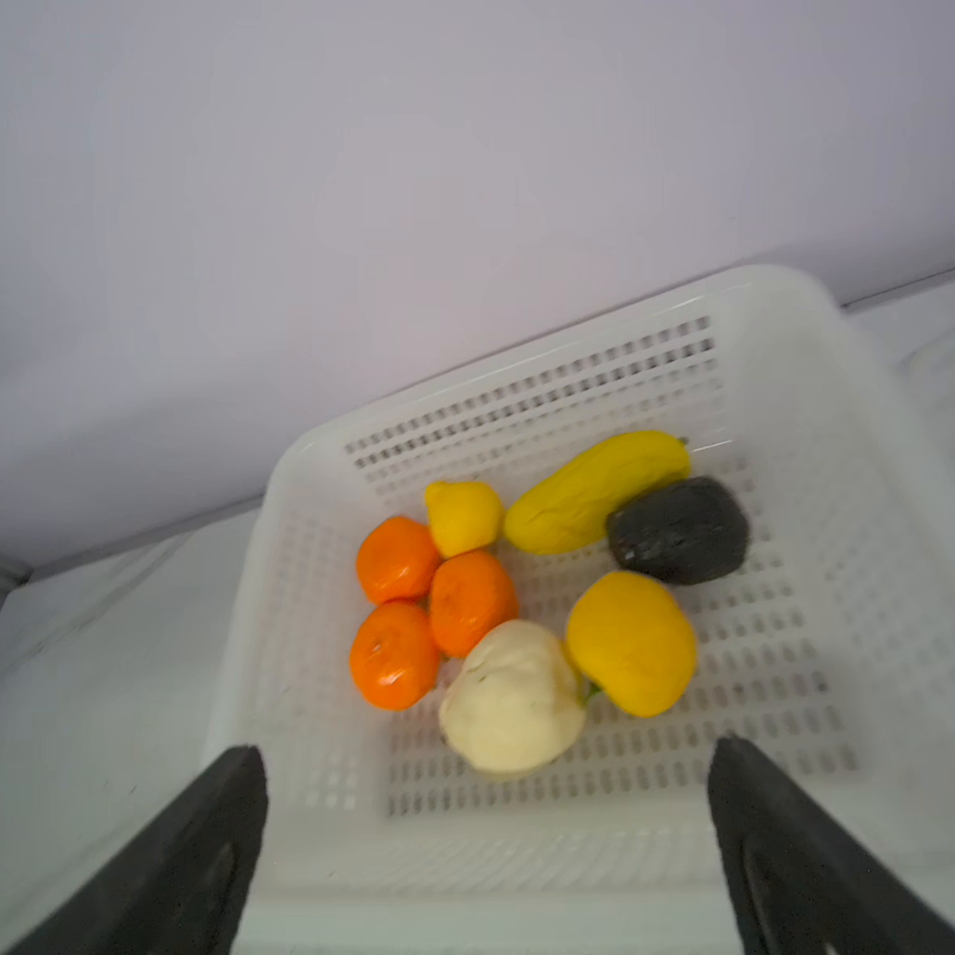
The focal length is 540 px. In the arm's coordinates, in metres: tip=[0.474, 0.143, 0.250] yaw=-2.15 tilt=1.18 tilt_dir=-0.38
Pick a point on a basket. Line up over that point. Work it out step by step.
Basket: pixel (875, 661)
Where the gripper would land: (685, 856)
Gap right in the image ~ 0.104 m
Gap up in the image ~ 0.064 m
Image right, in the arm's axes = (cos(yaw), sin(yaw)) = (cos(-2.15), sin(-2.15)) = (-0.547, -0.837)
Image up, in the arm's axes = (-sin(yaw), cos(yaw)) = (0.837, -0.547)
Move = gap right * image right + gap up * image up = 0.104 * (-0.547, -0.837) + 0.064 * (0.837, -0.547) = (-0.003, -0.122) m
Goal = tip + move = (0.474, 0.143) + (-0.003, -0.122) = (0.471, 0.021) m
Distance to move = sqrt((-0.003)**2 + (-0.122)**2) = 0.122 m
Lined up already (within 0.02 m)? 0.122 >= 0.02, so no
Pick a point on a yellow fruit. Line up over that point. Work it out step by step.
Yellow fruit: pixel (630, 641)
Where the gripper would land: (685, 856)
Gap right in the image ~ 0.004 m
Gap up in the image ~ 0.077 m
Image right, in the arm's axes = (cos(yaw), sin(yaw)) = (cos(-2.15), sin(-2.15)) = (-0.547, -0.837)
Image up, in the arm's axes = (-sin(yaw), cos(yaw)) = (0.837, -0.547)
Move = gap right * image right + gap up * image up = 0.004 * (-0.547, -0.837) + 0.077 * (0.837, -0.547) = (0.062, -0.045) m
Goal = tip + move = (0.474, 0.143) + (0.062, -0.045) = (0.536, 0.098) m
Distance to move = sqrt(0.062**2 + (-0.045)**2) = 0.077 m
Lined up already (within 0.02 m)? 0.077 >= 0.02, so no
